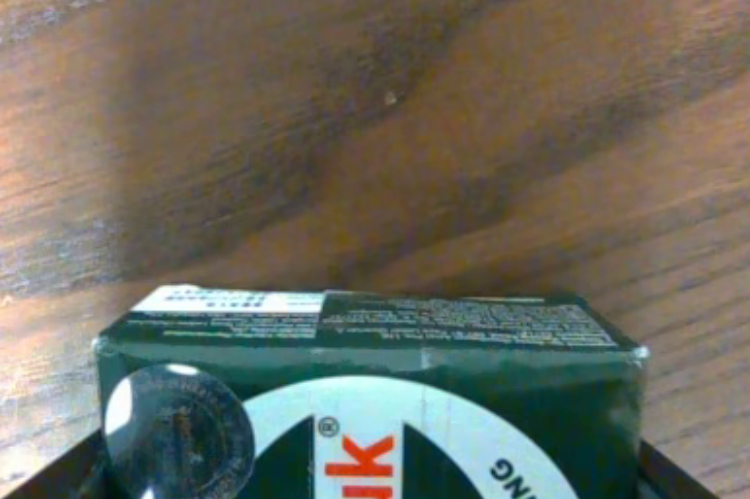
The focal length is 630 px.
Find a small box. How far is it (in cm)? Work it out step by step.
Position in the image: (366, 439)
Endpoints: (105, 435), (638, 435)
Size in pixels = 638 - 105 = 533 px
Physical size ≈ 5.9 cm
Depth = focal length · physical size / size in pixels = 630 · 5.9 / 533 = 7.0 cm
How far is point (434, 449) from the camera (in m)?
0.068
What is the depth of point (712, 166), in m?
0.090
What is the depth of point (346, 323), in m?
0.078
